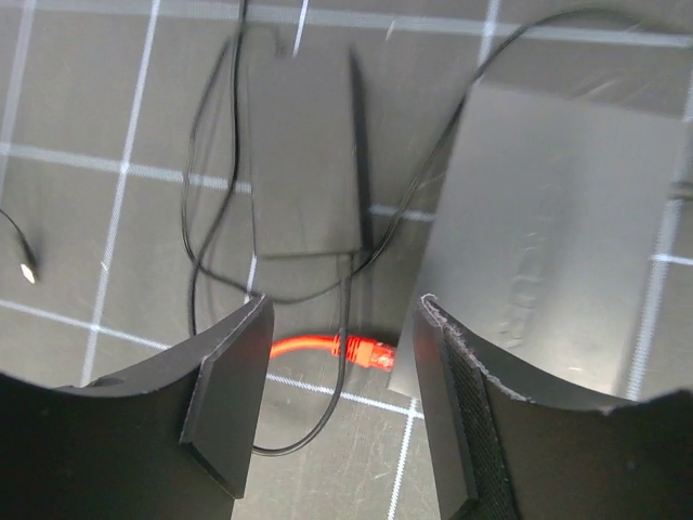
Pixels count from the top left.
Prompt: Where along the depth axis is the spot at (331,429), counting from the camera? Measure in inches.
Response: About 9.5in.

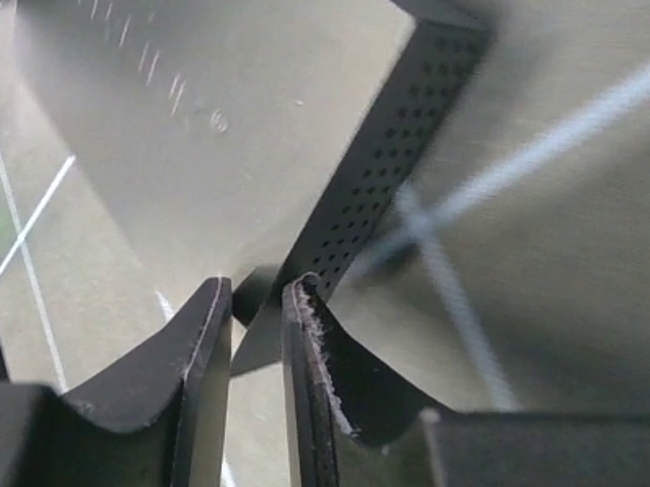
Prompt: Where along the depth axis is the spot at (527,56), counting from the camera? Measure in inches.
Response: About 4.7in.

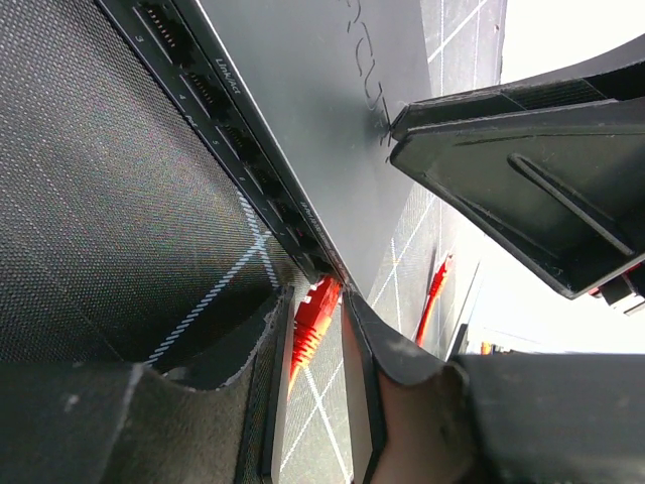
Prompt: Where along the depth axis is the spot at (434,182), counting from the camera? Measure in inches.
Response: About 5.2in.

